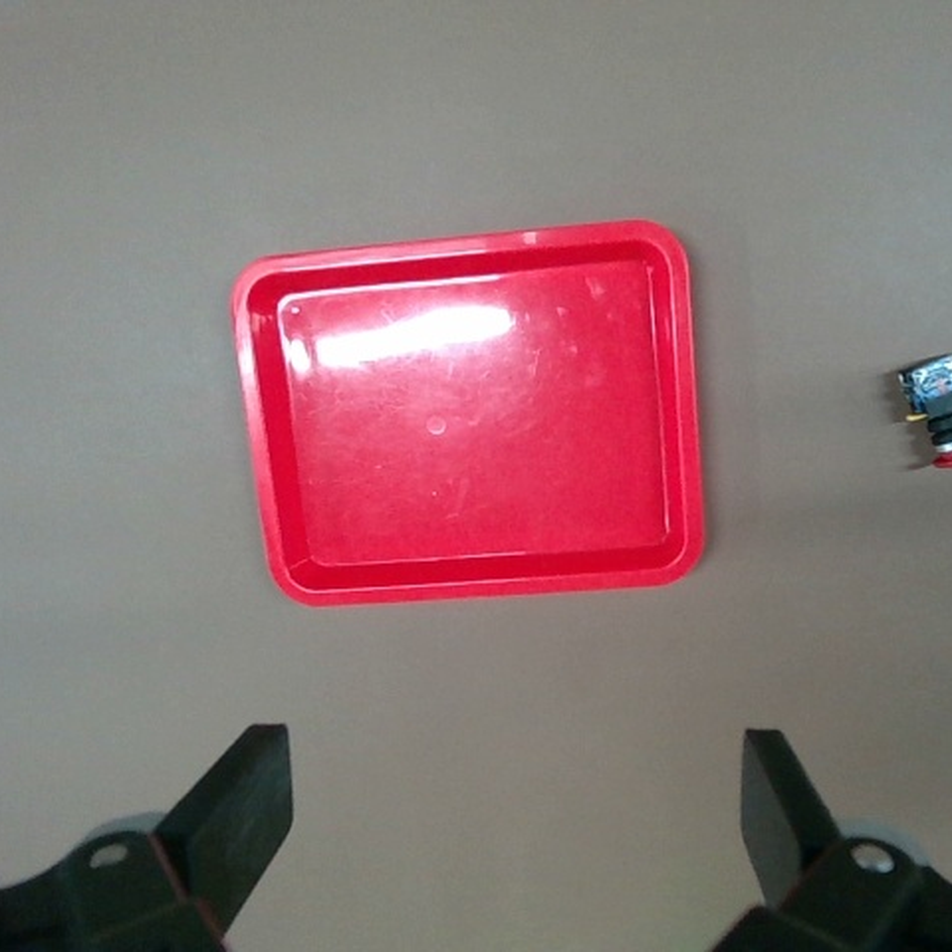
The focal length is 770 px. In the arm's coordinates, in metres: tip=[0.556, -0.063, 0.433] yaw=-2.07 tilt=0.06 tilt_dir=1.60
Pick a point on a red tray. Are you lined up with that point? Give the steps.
Red tray: pixel (471, 409)
Going straight down, the gripper lands at: (584, 496)
Gap right in the picture ~ -0.086 m
Gap up in the picture ~ 0.069 m
Picture right, in the arm's axes = (cos(yaw), sin(yaw)) = (cos(-2.07), sin(-2.07)) = (-0.479, -0.878)
Picture up, in the arm's axes = (-sin(yaw), cos(yaw)) = (0.878, -0.479)
Move = gap right * picture right + gap up * picture up = -0.086 * (-0.479, -0.878) + 0.069 * (0.878, -0.479) = (0.102, 0.042) m
Goal = tip + move = (0.556, -0.063) + (0.102, 0.042) = (0.658, -0.021) m
Distance to move = sqrt(0.102**2 + 0.042**2) = 0.110 m
Lined up (within 0.02 m)? 0.110 >= 0.02, so no
